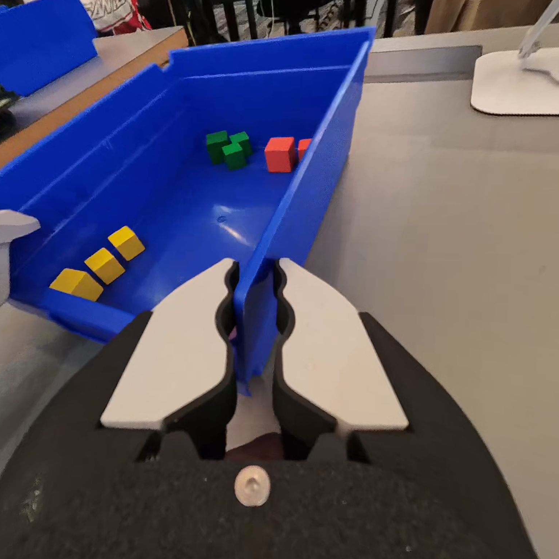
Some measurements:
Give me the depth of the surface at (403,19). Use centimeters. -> 285.7 centimeters.
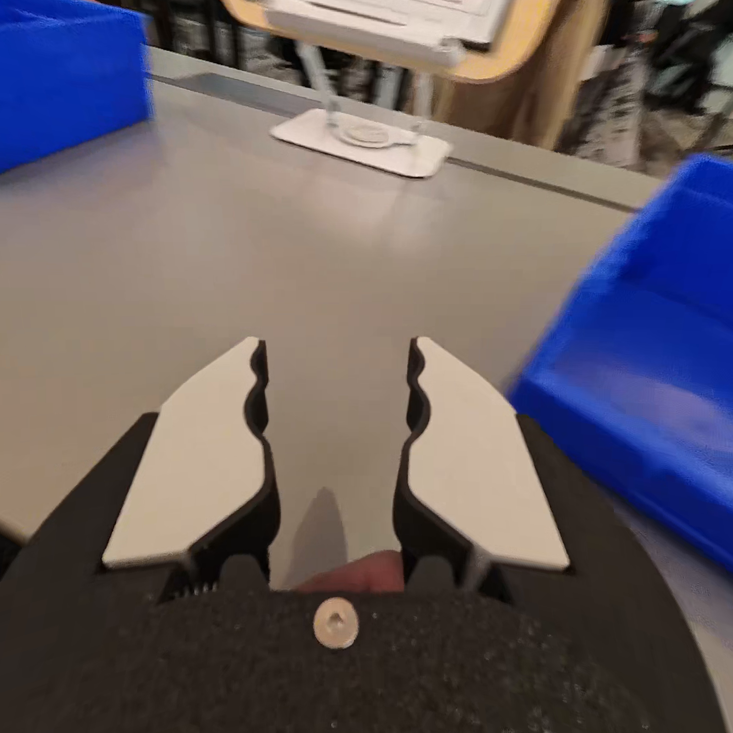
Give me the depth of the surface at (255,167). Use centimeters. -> 42.1 centimeters.
